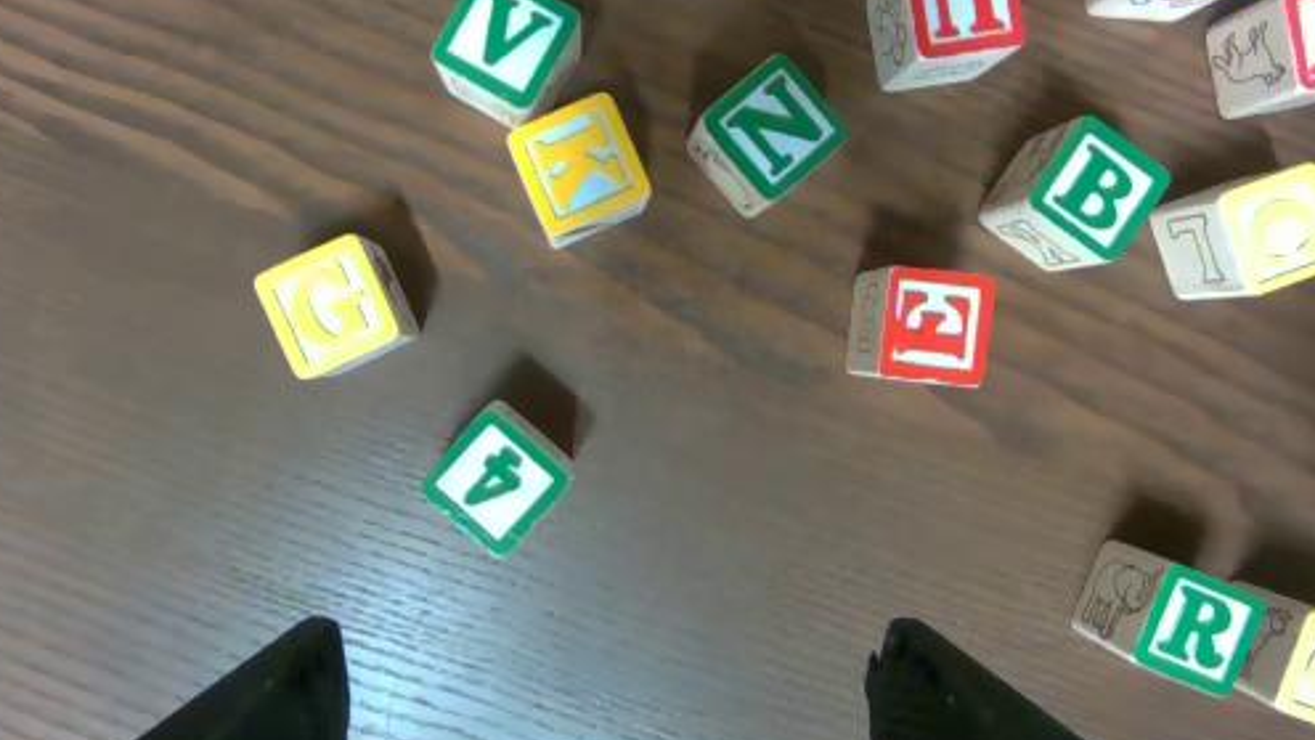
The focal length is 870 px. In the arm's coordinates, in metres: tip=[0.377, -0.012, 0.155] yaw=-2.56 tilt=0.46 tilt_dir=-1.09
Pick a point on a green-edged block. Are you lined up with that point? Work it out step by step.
Green-edged block: pixel (499, 481)
Where the gripper would land: (573, 493)
Gap right in the picture ≈ -0.019 m
Gap up in the picture ≈ 0.003 m
Picture right, in the arm's axes = (cos(yaw), sin(yaw)) = (cos(-2.56), sin(-2.56)) = (-0.836, -0.549)
Picture up, in the arm's axes = (-sin(yaw), cos(yaw)) = (0.549, -0.836)
Move = gap right * picture right + gap up * picture up = -0.019 * (-0.836, -0.549) + 0.003 * (0.549, -0.836) = (0.018, 0.008) m
Goal = tip + move = (0.377, -0.012) + (0.018, 0.008) = (0.395, -0.004) m
Distance to move = sqrt(0.018^2 + 0.008^2) = 0.01970 m
Lined up (within 0.02 m)? 0.01970 < 0.02, so yes
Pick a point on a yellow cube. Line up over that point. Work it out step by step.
Yellow cube: pixel (576, 155)
Where the gripper would land: (573, 493)
Gap right in the picture ≈ 0.000 m
Gap up in the picture ≈ 0.089 m
Picture right, in the arm's axes = (cos(yaw), sin(yaw)) = (cos(-2.56), sin(-2.56)) = (-0.836, -0.549)
Picture up, in the arm's axes = (-sin(yaw), cos(yaw)) = (0.549, -0.836)
Move = gap right * picture right + gap up * picture up = 0.000 * (-0.836, -0.549) + 0.089 * (0.549, -0.836) = (0.049, -0.074) m
Goal = tip + move = (0.377, -0.012) + (0.049, -0.074) = (0.426, -0.086) m
Distance to move = sqrt(0.049^2 + (-0.074)^2) = 0.089 m
Lined up before the move (within 0.02 m)? 0.089 >= 0.02, so no
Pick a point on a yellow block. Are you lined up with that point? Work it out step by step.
Yellow block: pixel (1276, 213)
Where the gripper would land: (573, 493)
Gap right in the picture ≈ 0.190 m
Gap up in the picture ≈ 0.077 m
Picture right, in the arm's axes = (cos(yaw), sin(yaw)) = (cos(-2.56), sin(-2.56)) = (-0.836, -0.549)
Picture up, in the arm's axes = (-sin(yaw), cos(yaw)) = (0.549, -0.836)
Move = gap right * picture right + gap up * picture up = 0.190 * (-0.836, -0.549) + 0.077 * (0.549, -0.836) = (-0.117, -0.169) m
Goal = tip + move = (0.377, -0.012) + (-0.117, -0.169) = (0.260, -0.181) m
Distance to move = sqrt((-0.117)^2 + (-0.169)^2) = 0.206 m
Lined up (within 0.02 m)? 0.206 >= 0.02, so no
